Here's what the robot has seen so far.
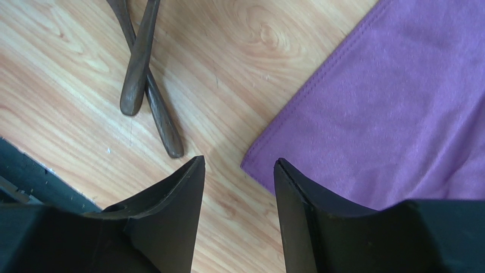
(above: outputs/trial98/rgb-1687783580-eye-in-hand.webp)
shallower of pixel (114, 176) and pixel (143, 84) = pixel (143, 84)
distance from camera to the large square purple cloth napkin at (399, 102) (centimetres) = 17
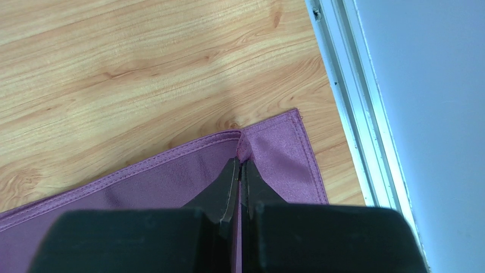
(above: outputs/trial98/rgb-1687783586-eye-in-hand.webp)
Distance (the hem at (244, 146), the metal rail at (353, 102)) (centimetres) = 12
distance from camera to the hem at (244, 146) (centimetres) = 18
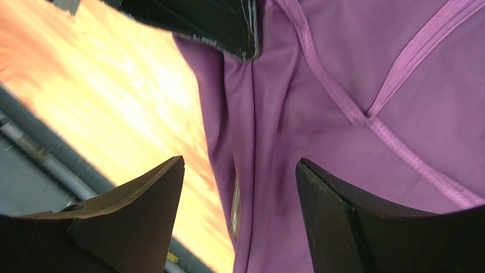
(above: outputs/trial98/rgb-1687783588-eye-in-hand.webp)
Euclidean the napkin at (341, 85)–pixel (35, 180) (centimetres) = 26
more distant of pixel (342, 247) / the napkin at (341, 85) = napkin at (341, 85)
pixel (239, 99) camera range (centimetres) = 18
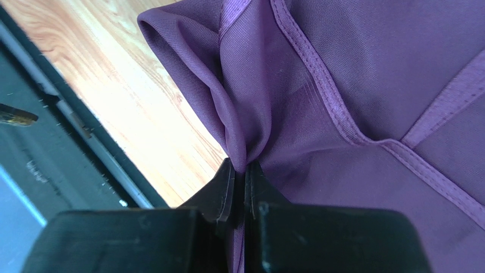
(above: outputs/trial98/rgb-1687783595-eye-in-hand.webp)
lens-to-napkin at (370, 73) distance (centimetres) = 12
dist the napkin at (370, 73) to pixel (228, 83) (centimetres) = 7
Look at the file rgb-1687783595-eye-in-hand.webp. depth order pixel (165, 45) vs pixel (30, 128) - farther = pixel (30, 128)
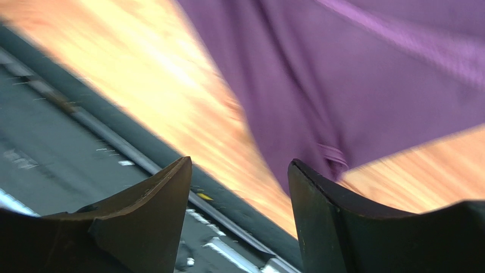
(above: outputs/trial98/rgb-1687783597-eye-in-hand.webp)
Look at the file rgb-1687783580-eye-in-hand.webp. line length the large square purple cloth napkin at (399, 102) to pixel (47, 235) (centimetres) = 19
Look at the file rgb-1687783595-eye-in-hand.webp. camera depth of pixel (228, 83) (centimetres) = 12
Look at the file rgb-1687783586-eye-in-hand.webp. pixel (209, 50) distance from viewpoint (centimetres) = 18
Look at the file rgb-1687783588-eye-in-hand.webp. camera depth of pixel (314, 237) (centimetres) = 11
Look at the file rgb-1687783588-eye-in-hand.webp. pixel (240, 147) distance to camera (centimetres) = 18
